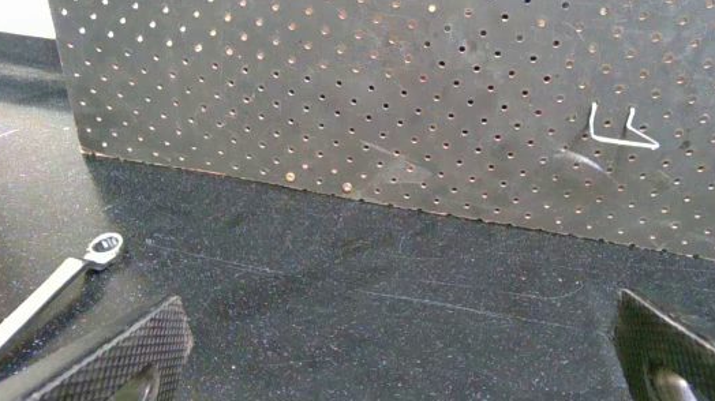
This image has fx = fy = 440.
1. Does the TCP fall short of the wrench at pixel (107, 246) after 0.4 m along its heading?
no
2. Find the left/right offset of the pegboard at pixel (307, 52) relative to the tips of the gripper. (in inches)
3.2 in to the left
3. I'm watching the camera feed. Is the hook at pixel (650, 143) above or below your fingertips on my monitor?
above
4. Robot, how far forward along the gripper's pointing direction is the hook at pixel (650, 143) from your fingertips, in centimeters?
approx. 24.2 cm
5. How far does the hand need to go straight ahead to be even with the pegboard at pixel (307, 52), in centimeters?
approx. 26.7 cm
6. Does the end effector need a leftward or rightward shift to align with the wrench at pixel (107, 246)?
left
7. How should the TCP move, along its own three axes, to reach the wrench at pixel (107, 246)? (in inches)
8.5 in to the left; 4.9 in down; 6.7 in forward
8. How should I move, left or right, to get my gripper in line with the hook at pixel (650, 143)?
right
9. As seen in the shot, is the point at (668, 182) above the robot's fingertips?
yes
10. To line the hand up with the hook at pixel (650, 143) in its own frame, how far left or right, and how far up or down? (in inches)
7.1 in to the right; 2.6 in down
